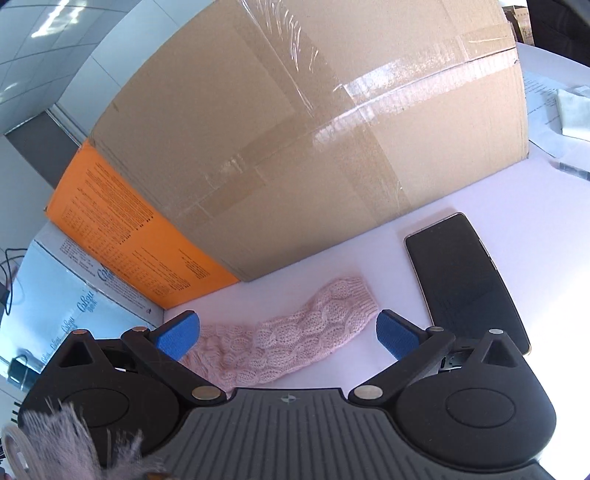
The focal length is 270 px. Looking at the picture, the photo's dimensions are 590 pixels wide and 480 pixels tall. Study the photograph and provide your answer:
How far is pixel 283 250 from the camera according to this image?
335 mm

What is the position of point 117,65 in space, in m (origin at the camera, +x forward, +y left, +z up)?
(2.730, 2.377, 2.562)

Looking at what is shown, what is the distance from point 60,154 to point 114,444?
14.474 feet

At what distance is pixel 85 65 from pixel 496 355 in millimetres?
4761

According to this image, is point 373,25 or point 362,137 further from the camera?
point 362,137

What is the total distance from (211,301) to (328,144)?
296mm

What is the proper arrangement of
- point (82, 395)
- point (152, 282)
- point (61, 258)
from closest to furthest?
point (82, 395), point (61, 258), point (152, 282)

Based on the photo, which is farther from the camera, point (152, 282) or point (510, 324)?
point (152, 282)

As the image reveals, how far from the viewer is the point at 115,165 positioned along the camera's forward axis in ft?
0.800

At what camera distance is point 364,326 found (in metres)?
0.244

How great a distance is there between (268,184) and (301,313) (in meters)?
0.133

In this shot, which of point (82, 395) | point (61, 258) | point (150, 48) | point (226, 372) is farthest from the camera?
point (150, 48)

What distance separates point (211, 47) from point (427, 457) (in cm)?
25.3

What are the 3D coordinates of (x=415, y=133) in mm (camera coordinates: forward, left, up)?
(219, -119, 104)

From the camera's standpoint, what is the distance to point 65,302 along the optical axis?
35.2cm

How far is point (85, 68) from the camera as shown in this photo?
2599 millimetres

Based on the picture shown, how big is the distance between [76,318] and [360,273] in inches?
18.59

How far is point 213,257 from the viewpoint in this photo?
342 mm

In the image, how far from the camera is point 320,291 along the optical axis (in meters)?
0.289

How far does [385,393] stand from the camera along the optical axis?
0.185 feet

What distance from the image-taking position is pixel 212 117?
0.703 ft

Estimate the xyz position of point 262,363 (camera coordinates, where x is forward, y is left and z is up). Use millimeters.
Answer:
(258, 23, -117)

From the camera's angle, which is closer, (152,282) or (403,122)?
(403,122)
